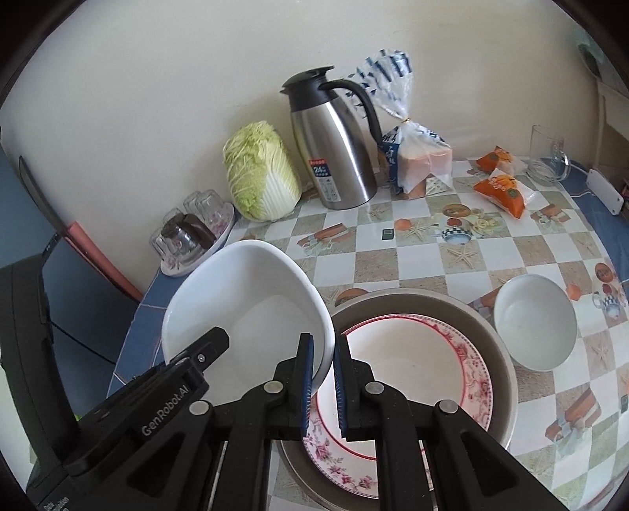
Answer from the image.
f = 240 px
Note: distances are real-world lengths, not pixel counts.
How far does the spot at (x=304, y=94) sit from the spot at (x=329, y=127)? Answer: 7.5 centimeters
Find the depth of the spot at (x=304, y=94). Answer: 31.5 centimeters
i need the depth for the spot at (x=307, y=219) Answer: 49.4 centimeters
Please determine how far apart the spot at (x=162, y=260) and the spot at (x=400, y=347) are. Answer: 67.3 centimeters
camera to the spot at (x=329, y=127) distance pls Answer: 35.6 centimeters
